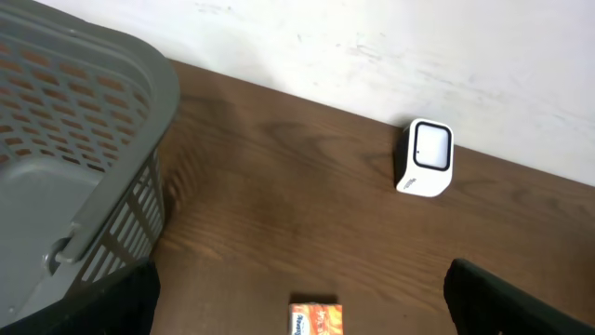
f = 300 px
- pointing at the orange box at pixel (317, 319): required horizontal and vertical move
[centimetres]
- Right 2.4 cm and down 28.7 cm
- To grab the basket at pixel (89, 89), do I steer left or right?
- Left
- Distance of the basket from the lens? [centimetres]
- About 30.5 cm
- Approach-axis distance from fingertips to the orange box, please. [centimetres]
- About 20.2 cm
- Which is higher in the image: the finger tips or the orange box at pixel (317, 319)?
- The finger tips
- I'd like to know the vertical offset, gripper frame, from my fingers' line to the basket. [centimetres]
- Up 0.9 cm
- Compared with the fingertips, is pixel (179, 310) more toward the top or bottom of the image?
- Bottom
